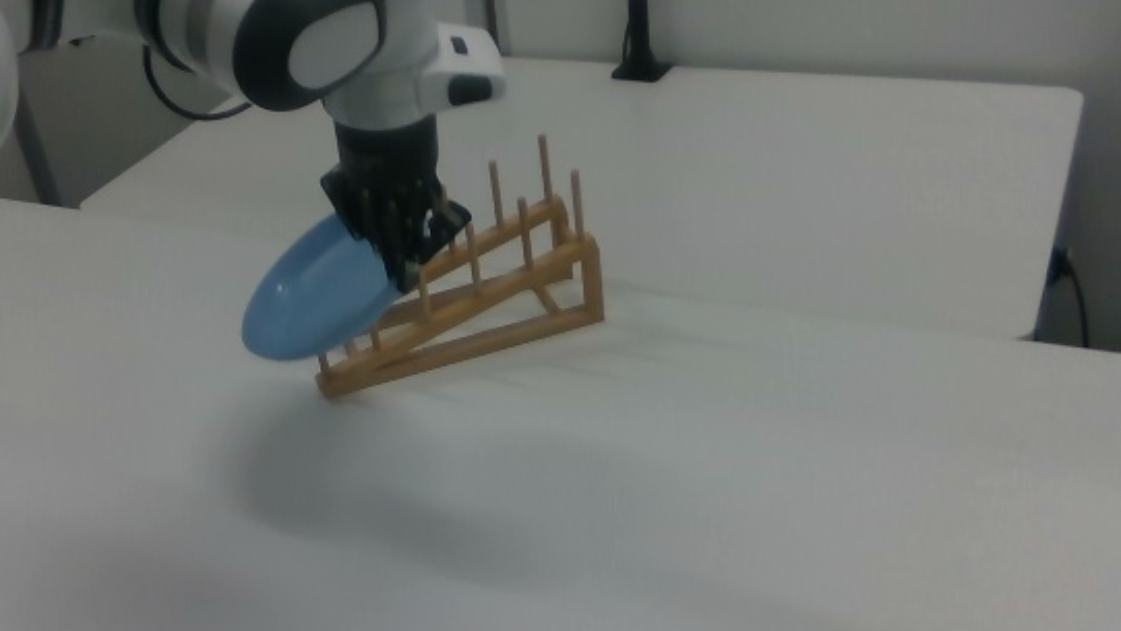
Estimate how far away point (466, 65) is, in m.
0.863
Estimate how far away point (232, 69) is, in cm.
74.8
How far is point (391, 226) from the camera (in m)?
0.958
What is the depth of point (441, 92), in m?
0.864
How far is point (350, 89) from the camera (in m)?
0.847
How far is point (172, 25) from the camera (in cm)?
77.1
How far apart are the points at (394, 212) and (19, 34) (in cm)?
30.6
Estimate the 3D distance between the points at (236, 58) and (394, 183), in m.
0.193
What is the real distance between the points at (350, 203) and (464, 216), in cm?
10.2
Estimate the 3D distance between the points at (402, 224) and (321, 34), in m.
0.227
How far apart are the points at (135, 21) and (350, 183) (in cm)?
22.2
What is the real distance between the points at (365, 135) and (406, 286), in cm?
16.7
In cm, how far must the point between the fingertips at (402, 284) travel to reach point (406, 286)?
1.3
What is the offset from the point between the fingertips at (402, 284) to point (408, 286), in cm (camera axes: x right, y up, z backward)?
0.6, -0.2, 1.4
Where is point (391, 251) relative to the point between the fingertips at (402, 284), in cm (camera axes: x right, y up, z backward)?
-0.7, 2.5, 2.7
